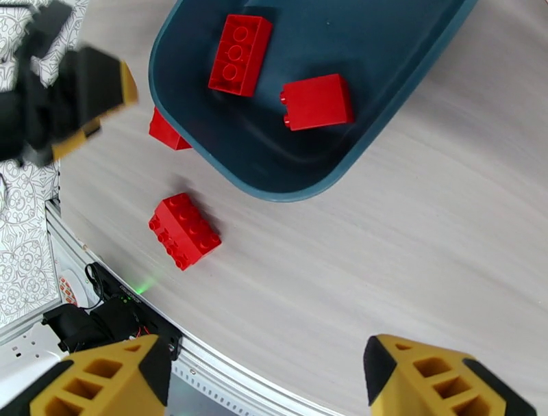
The straight-line distance between the short brick located at (316,102) and the long brick located at (240,53) is 0.079 m.
The depth at the short brick located at (316,102) is 0.169 m.
For pixel (48,319) versus the long brick located at (240,53), closer to the camera is the long brick located at (240,53).
Looking through the camera, pixel (306,150) is about 0.213 m away.
The distance from the camera to pixel (96,360) is 0.065 m.
The estimated depth of pixel (164,252) from the camera is 0.314 m.
